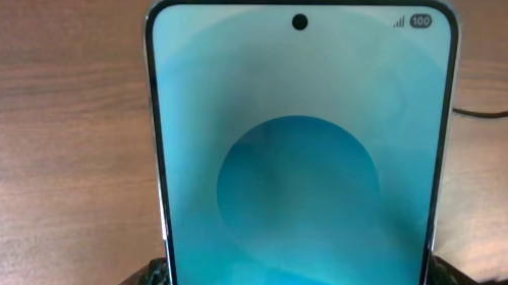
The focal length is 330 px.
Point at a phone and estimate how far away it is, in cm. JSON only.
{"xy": [302, 79], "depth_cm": 7.6}
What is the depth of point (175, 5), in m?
0.071
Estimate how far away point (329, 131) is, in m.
0.079
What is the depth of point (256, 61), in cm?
7.5
